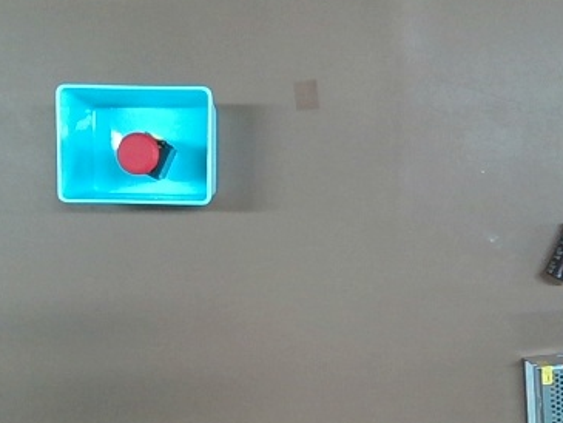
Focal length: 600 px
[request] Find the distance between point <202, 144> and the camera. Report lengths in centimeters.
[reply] Approximately 63.3cm.
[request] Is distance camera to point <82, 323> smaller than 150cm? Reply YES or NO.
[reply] YES.
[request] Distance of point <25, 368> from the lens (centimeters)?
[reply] Approximately 64.8cm.
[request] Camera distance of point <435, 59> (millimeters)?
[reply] Approximately 620mm.
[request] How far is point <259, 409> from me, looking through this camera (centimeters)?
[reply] Approximately 63.8cm.
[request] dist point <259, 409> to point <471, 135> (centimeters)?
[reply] Approximately 36.9cm.
